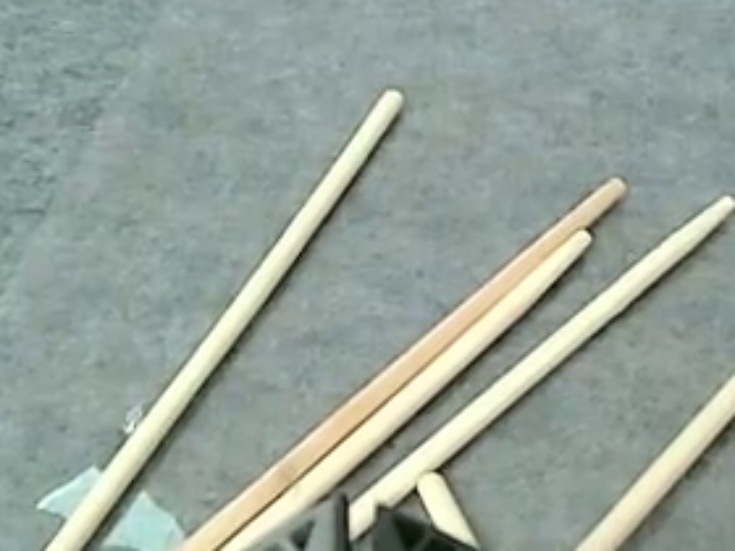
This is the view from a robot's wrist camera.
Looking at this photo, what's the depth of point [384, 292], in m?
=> 0.265
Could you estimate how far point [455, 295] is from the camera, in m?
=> 0.262
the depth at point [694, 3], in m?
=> 0.317
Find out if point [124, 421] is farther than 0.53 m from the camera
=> no
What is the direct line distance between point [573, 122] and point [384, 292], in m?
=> 0.069
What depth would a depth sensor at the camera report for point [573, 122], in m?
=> 0.293
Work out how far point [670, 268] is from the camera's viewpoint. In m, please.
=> 0.260
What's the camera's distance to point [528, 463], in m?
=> 0.233
